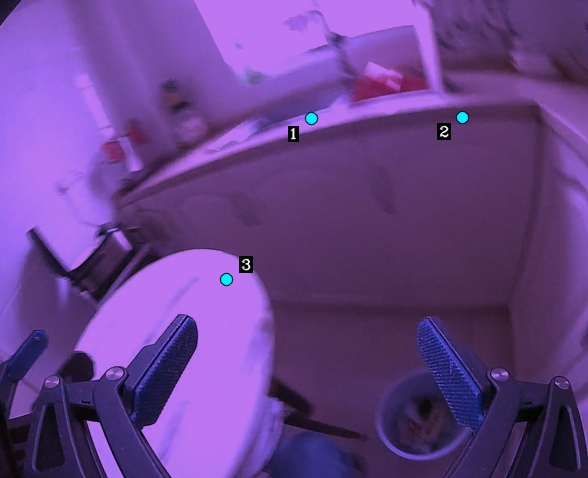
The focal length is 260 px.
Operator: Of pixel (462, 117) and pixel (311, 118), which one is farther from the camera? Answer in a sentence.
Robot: Pixel (311, 118) is the more distant one.
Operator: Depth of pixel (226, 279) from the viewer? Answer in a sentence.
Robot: The depth is 390 mm.
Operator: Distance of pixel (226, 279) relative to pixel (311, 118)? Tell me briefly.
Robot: ~445 mm
